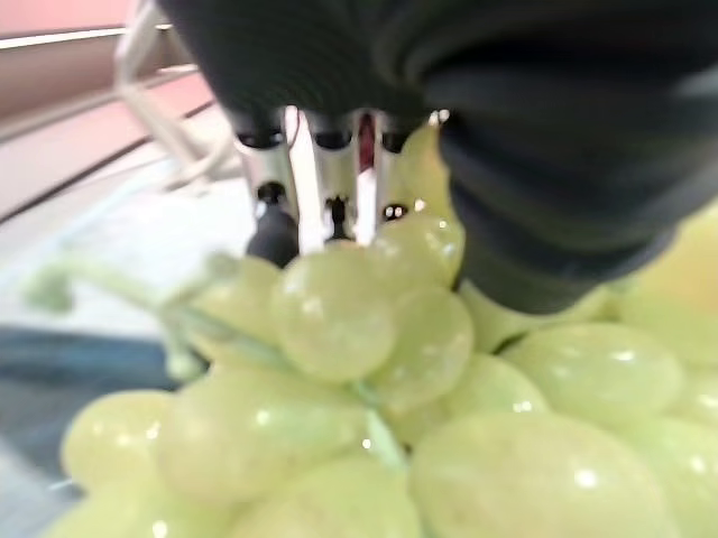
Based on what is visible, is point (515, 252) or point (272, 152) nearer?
point (515, 252)

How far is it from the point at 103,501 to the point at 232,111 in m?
0.09

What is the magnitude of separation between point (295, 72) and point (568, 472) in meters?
0.09

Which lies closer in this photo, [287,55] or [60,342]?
[287,55]

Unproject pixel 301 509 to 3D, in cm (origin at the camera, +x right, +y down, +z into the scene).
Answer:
(-1.2, 3.9, 6.3)

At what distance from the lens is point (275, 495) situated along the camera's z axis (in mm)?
66

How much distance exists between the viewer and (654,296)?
0.09m

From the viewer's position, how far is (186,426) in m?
0.07

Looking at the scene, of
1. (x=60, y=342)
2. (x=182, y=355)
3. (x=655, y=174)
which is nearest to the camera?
(x=655, y=174)

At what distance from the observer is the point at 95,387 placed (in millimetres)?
148

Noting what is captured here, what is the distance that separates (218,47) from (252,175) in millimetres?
44

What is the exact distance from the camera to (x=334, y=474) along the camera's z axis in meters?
0.07

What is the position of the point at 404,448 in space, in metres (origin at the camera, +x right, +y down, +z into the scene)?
(0.008, 0.034, 0.074)

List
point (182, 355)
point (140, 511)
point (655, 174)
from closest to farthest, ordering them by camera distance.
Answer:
point (655, 174) < point (140, 511) < point (182, 355)

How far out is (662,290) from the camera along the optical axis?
0.09m

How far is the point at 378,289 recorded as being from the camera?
0.07 m

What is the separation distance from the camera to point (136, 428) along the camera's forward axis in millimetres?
82

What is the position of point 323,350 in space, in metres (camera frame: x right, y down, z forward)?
(-0.008, 0.012, 0.069)

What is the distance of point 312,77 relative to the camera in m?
0.07

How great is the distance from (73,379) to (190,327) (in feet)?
0.38

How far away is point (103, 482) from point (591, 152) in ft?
0.36

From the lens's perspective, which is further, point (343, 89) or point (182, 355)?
point (182, 355)

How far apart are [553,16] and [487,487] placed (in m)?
0.07
